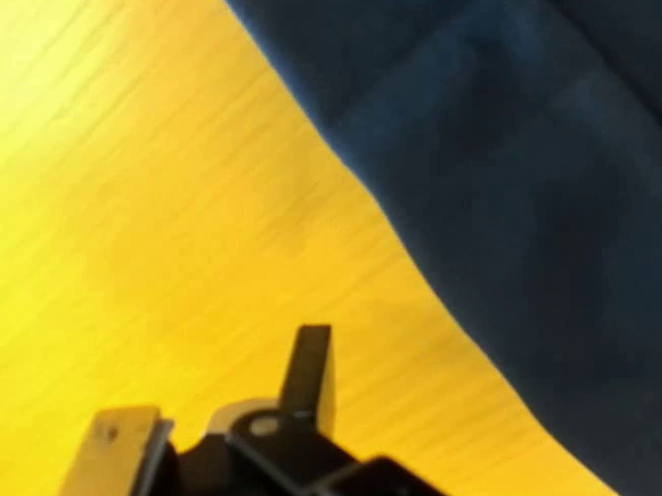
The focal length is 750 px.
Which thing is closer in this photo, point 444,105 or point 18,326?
point 444,105

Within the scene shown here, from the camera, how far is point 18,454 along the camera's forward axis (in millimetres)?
255

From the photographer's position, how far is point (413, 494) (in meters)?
0.092

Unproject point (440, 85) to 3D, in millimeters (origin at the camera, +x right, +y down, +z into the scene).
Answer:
(24, -35, 162)

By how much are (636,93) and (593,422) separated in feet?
0.258

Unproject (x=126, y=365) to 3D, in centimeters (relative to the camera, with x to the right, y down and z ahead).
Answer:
(-6.0, 3.5, 22.8)

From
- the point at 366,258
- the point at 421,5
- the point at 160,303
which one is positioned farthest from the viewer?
the point at 160,303

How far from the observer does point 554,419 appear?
0.584ft

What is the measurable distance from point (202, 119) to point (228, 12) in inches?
1.07

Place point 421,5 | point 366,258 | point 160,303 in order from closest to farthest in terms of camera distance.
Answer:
1. point 421,5
2. point 366,258
3. point 160,303

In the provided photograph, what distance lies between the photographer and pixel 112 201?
208 mm

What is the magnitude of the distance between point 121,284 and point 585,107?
13.5 centimetres

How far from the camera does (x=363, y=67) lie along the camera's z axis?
0.168m

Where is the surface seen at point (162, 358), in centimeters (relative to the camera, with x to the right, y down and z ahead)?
(-4.9, 3.2, 22.4)

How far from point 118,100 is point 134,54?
1.3 cm

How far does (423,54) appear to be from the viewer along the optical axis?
6.40 inches

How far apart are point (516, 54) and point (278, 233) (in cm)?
7.7

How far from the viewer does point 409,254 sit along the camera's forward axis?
17.8cm

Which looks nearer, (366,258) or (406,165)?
(406,165)

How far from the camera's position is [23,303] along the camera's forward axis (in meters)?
0.230

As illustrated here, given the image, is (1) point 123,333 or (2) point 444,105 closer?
(2) point 444,105

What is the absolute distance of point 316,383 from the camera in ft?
0.431
